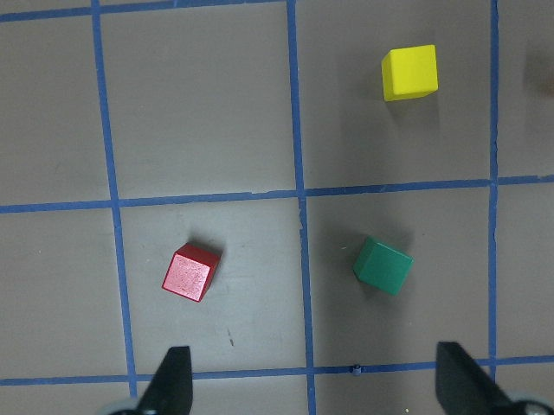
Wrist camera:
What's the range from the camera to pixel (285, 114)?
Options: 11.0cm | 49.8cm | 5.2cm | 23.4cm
49.8cm
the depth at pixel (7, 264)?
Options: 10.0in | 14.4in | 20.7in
20.7in
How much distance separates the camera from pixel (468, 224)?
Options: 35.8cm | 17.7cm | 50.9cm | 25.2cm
50.9cm
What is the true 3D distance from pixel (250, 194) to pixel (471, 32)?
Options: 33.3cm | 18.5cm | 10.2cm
33.3cm
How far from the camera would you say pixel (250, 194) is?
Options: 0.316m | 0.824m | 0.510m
0.510m
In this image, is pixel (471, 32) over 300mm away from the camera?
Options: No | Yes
Yes
